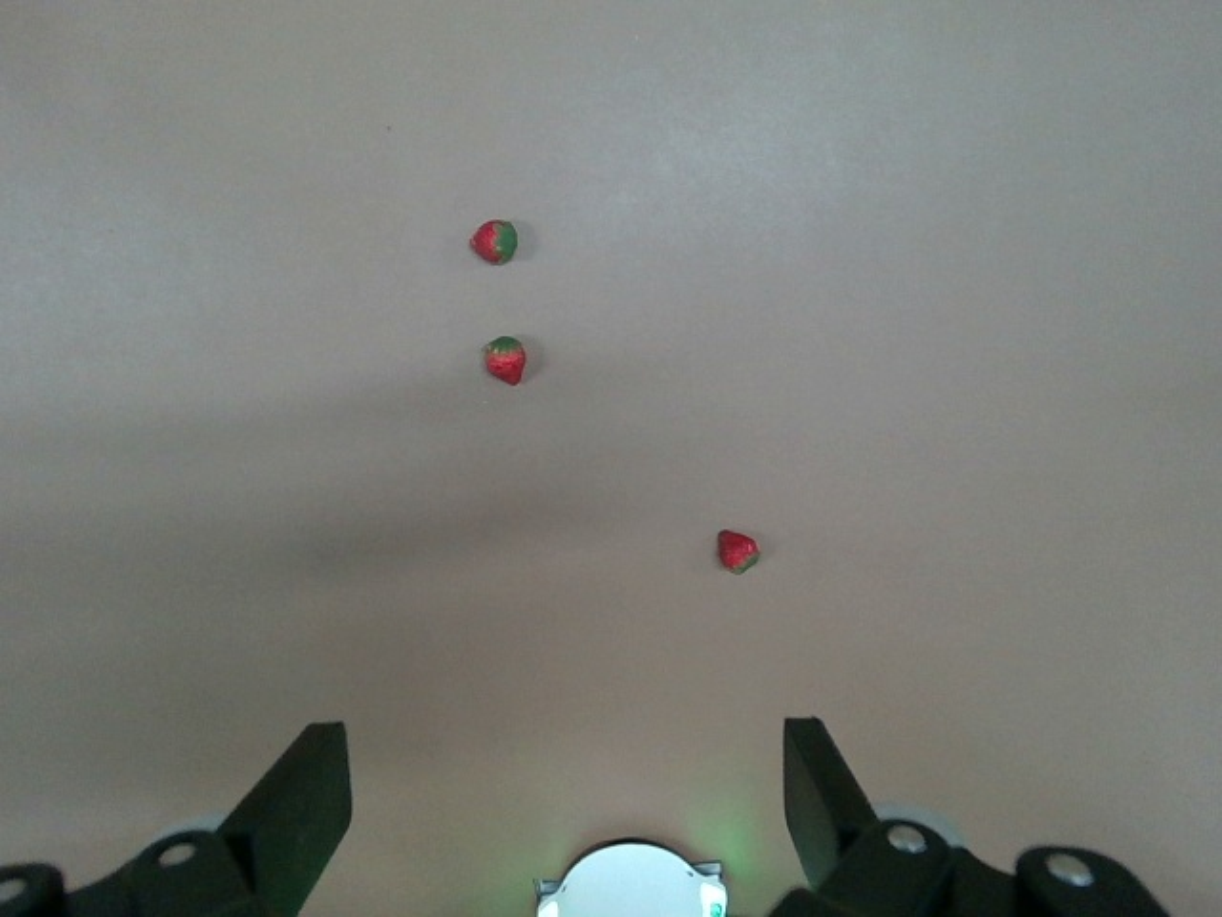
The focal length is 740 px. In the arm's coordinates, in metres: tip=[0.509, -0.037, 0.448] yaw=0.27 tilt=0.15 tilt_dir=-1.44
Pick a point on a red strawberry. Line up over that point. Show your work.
Red strawberry: pixel (503, 354)
Spot straight below the gripper: (608, 389)
Offset right in the picture ≈ -0.081 m
Offset up in the picture ≈ 0.032 m
Picture right, in the arm's axes = (cos(yaw), sin(yaw)) = (cos(0.27), sin(0.27)) = (0.964, 0.267)
Picture up, in the arm's axes = (-sin(yaw), cos(yaw)) = (-0.267, 0.964)
Move = offset right * picture right + offset up * picture up = -0.081 * (0.964, 0.267) + 0.032 * (-0.267, 0.964) = (-0.087, 0.009) m
Goal = tip + move = (0.509, -0.037) + (-0.087, 0.009) = (0.422, -0.028) m
Length of the move = sqrt((-0.087)^2 + 0.009^2) = 0.087 m
Lined up before moving (within 0.02 m)? 0.087 >= 0.02, so no
